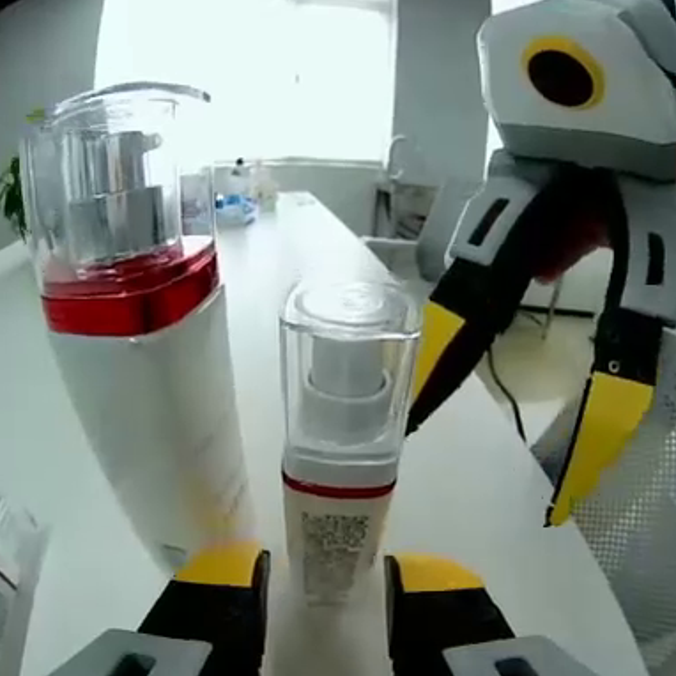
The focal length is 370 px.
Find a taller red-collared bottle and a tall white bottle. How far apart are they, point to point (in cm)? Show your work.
Taller red-collared bottle: pixel (117, 190), depth ≈ 5.8 cm
Tall white bottle: pixel (349, 333), depth ≈ 6.3 cm
Difference in the image plane ≈ 5.4 cm
Depth difference = 6.3 - 5.8 = 0.5 cm
Distance = sqrt(difference in the image plane^2 + depth difference^2) = sqrt(5.4^2 + 0.5^2) = 5.4 cm
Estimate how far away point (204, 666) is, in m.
0.05
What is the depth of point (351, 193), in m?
2.03
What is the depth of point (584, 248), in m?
0.14
